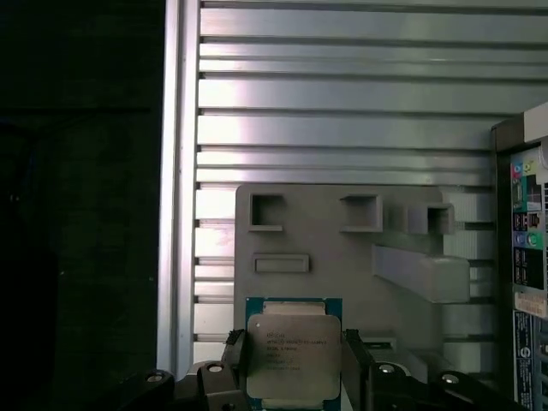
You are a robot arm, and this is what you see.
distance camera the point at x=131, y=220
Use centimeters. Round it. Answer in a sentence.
Relative to the camera, the point at x=131, y=220 sits at a depth of 118 cm.
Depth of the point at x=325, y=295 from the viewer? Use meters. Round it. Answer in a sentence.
The point at x=325, y=295 sits 0.35 m from the camera.
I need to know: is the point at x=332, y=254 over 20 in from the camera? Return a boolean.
False
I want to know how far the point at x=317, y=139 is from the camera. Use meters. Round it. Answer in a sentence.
The depth of the point at x=317, y=139 is 0.36 m.
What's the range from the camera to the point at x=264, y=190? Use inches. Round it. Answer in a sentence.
The distance between the lens and the point at x=264, y=190 is 13 in.
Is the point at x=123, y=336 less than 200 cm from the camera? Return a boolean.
True
